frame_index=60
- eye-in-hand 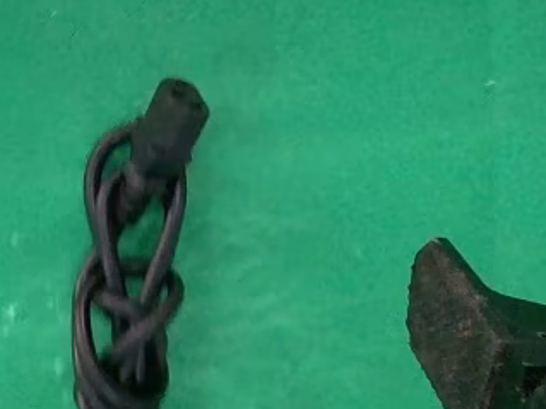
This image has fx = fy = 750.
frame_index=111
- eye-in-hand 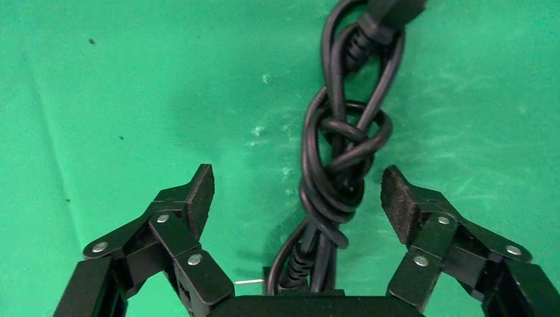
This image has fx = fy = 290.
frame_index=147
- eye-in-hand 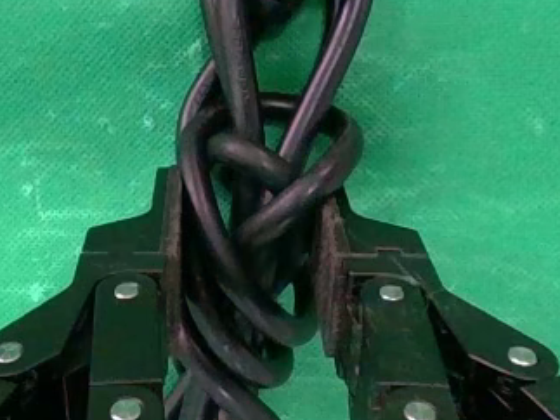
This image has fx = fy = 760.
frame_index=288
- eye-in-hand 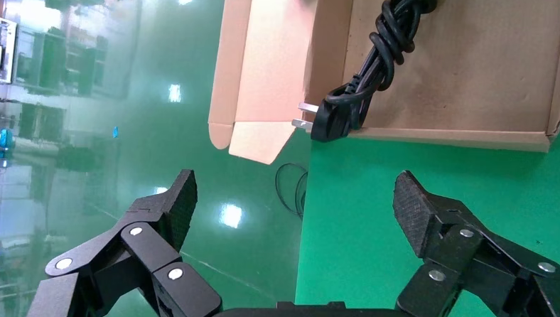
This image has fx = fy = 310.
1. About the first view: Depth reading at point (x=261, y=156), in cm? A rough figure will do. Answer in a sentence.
It's about 30 cm away.
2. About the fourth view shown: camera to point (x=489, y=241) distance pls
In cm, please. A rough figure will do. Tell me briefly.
Close to 11 cm.
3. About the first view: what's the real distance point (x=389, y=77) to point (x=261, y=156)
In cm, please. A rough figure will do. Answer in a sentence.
That's roughly 6 cm.
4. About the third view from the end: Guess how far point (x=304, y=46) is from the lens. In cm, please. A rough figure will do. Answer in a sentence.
It's about 15 cm away.
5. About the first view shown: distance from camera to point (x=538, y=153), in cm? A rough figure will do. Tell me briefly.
31 cm, roughly.
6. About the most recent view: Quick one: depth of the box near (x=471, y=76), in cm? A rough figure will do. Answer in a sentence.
That's 25 cm.
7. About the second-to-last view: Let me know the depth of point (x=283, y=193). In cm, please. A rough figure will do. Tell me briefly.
Roughly 15 cm.
